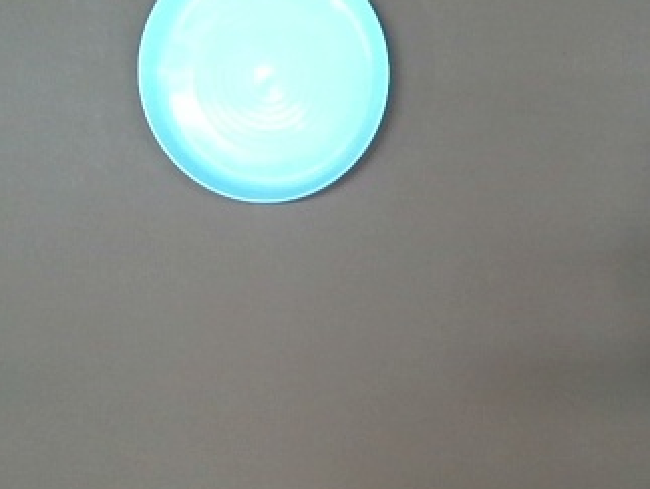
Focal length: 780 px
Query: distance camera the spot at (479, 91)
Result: 58.3 cm.
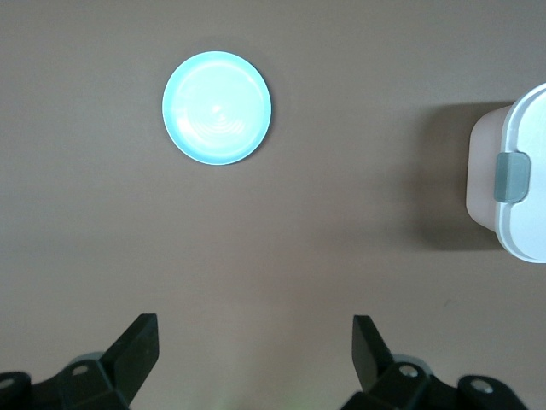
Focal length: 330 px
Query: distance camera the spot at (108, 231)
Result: 62.2 cm.
